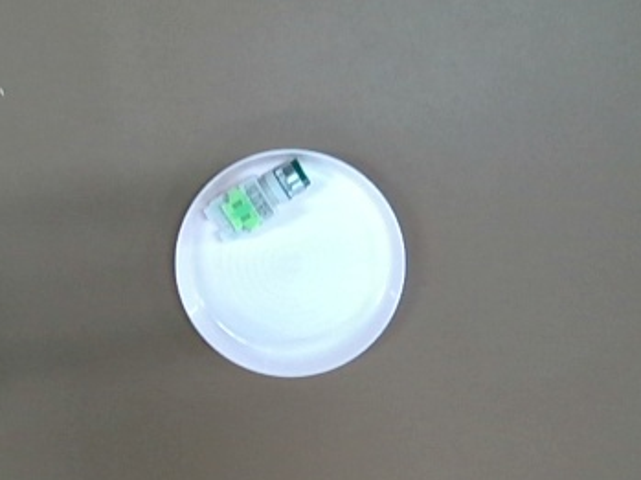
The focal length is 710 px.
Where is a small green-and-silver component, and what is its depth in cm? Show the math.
Pixel: (239, 210)
Opposite edges: (216, 222), (308, 176)
Span in pixels = √((308 − 216)² + (222 − 176)²) = 103 px
Physical span ≈ 8.0 cm
Depth = focal length × physical span ÷ span in pixels = 710 × 8.0 ÷ 103 = 55.1 cm
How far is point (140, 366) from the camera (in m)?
0.61
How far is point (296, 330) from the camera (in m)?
0.60
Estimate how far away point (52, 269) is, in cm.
58.9
